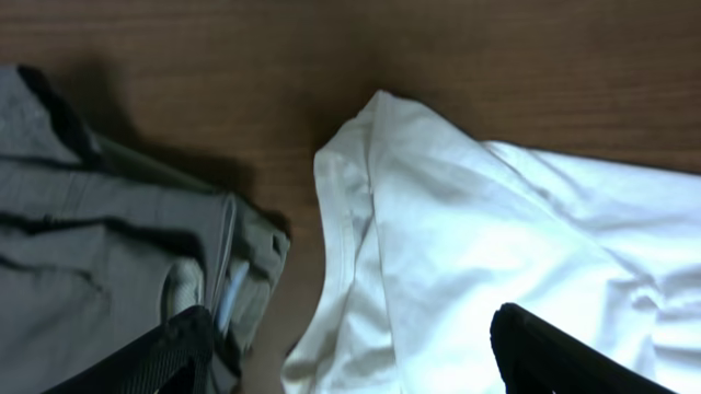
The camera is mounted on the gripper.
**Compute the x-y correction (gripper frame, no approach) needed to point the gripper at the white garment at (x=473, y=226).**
right 8.7cm and down 6.0cm

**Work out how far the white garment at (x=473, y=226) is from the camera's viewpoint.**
25.7cm

